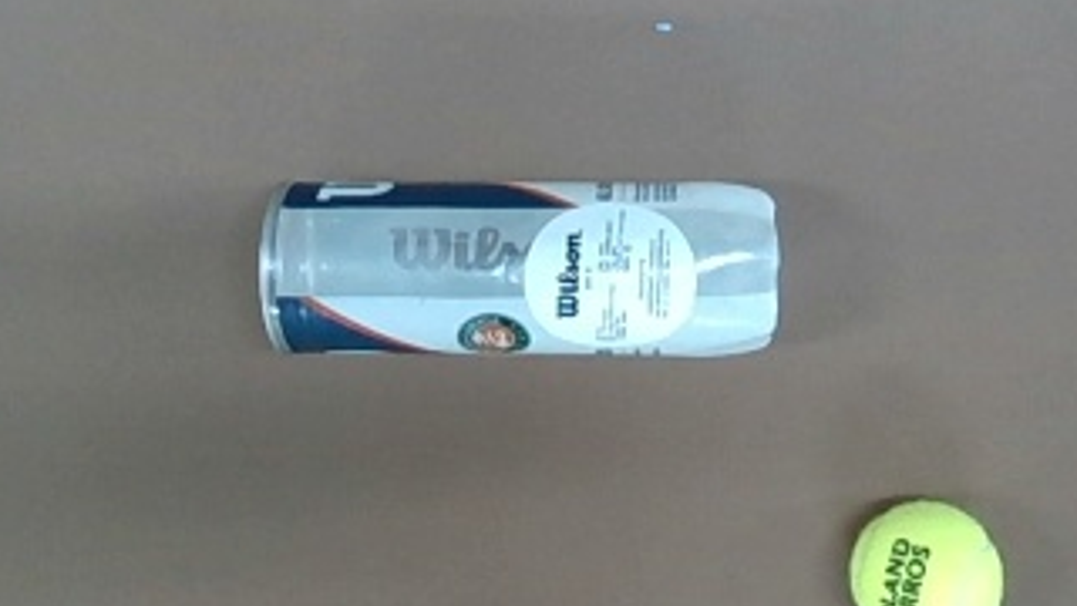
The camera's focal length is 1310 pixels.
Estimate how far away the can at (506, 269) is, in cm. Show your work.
Physical size ≈ 20.9 cm
Endpoints: (260, 269), (775, 269)
Apparent size = 775 − 260 = 515 px
Depth = focal length × physical size ÷ apparent size = 1310 × 20.9 ÷ 515 = 53.2 cm
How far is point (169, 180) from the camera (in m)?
0.591
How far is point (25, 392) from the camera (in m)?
0.608
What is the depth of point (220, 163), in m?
0.590
